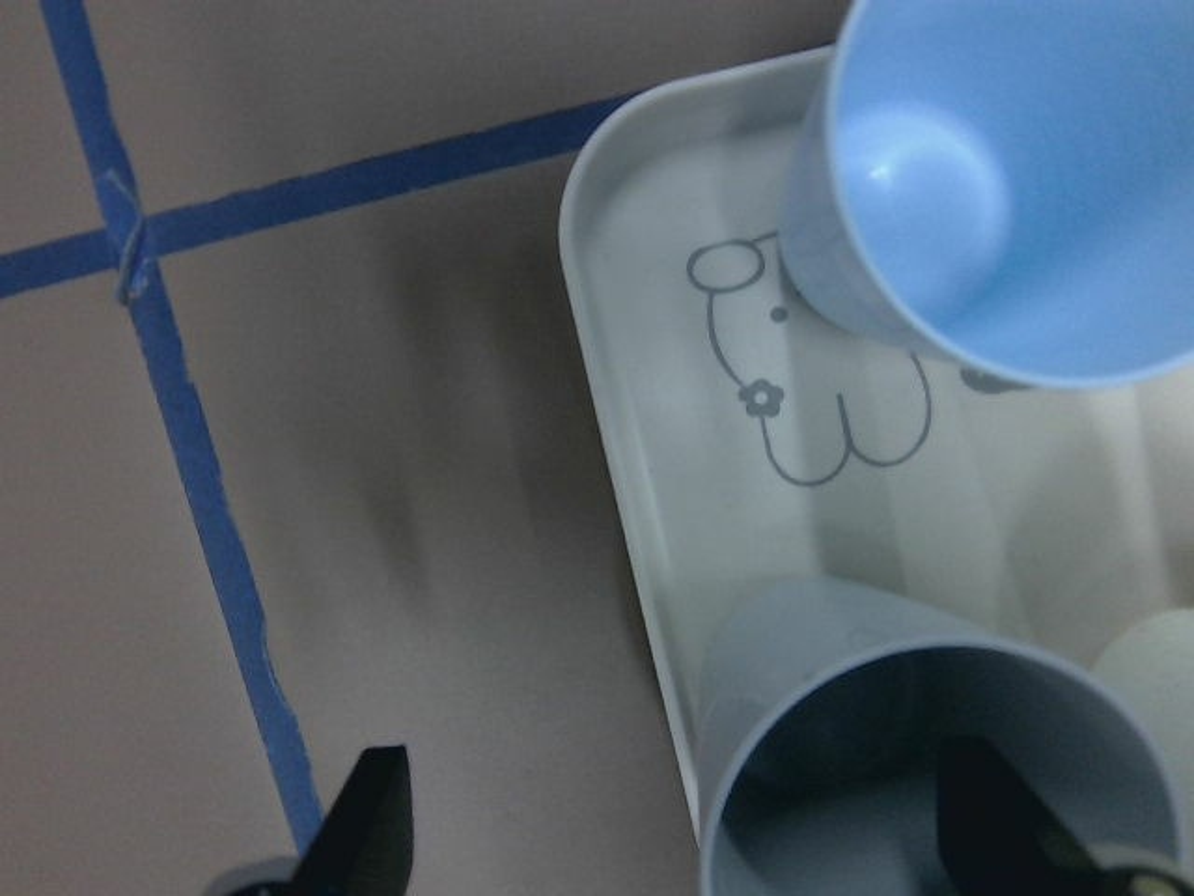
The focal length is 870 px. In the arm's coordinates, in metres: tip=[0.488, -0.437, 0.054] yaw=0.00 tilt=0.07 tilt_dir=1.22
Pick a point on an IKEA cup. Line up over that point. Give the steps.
IKEA cup: at (860, 723)
Spot straight below the gripper: (651, 682)
Error right in the image ≈ 0.051 m
Error up in the image ≈ -0.012 m
Image right, in the arm's axes = (cos(yaw), sin(yaw)) = (cos(0.00), sin(0.00)) = (1.000, 0.000)
Image up, in the arm's axes = (-sin(yaw), cos(yaw)) = (0.000, 1.000)
Move = error right * image right + error up * image up = 0.051 * (1.000, 0.000) + (-0.012) * (0.000, 1.000) = (0.051, -0.012) m
New position = tip + move = (0.488, -0.437) + (0.051, -0.012) = (0.539, -0.449) m
Length of the move = sqrt(0.051^2 + (-0.012)^2) = 0.052 m
Already lined up (within 0.02 m)? 0.052 >= 0.02, so no
